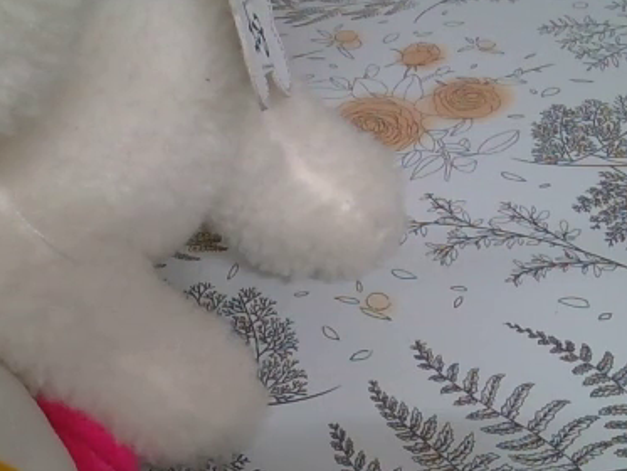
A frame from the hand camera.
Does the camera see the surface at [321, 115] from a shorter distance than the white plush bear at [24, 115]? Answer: no
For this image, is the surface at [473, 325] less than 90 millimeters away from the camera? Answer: no
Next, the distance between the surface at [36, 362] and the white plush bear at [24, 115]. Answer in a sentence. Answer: The surface at [36, 362] and the white plush bear at [24, 115] sit about 61 millimeters from each other.
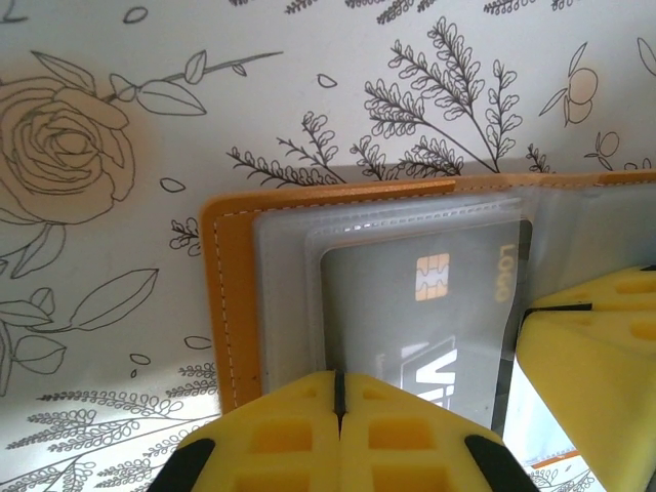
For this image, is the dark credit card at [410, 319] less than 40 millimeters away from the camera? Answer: no
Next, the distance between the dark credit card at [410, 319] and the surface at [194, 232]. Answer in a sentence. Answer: The dark credit card at [410, 319] and the surface at [194, 232] sit about 54 millimeters from each other.
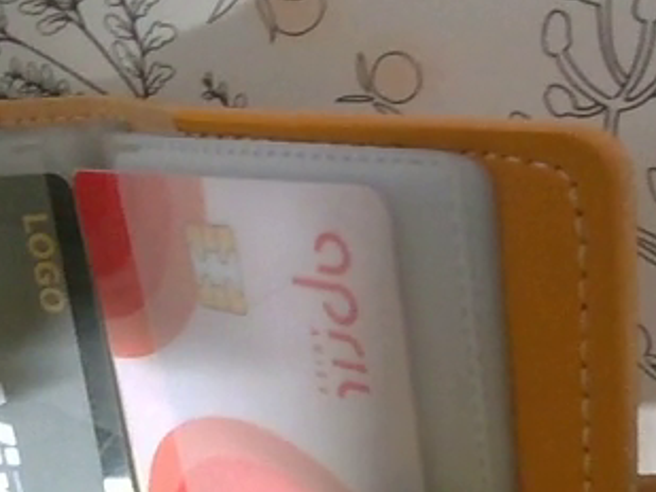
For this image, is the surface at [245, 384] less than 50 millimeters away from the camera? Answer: no
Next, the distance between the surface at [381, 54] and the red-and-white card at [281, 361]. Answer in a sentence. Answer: The surface at [381, 54] and the red-and-white card at [281, 361] sit about 43 millimeters from each other.
